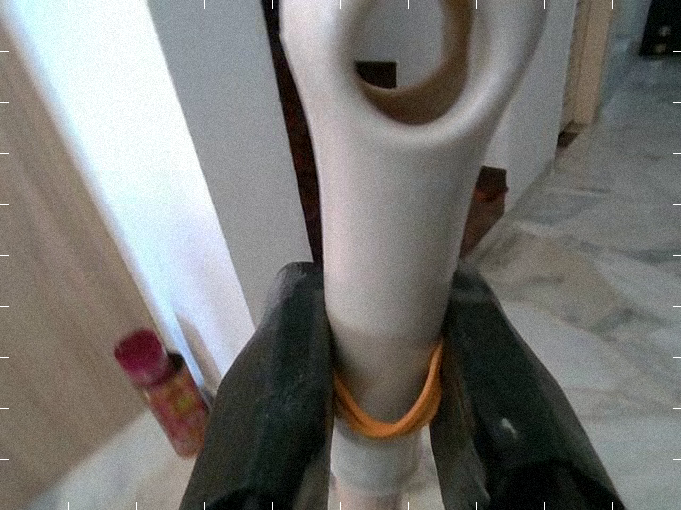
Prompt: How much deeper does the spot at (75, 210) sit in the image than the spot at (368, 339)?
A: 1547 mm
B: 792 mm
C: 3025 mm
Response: B: 792 mm

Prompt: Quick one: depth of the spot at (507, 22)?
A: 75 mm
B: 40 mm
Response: A: 75 mm

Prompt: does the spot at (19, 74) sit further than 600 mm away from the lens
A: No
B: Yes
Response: B: Yes

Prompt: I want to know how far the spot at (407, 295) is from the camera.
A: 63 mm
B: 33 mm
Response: A: 63 mm

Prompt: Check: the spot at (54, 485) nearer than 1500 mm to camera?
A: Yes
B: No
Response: A: Yes

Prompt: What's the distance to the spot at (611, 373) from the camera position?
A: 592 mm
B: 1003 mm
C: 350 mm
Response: B: 1003 mm

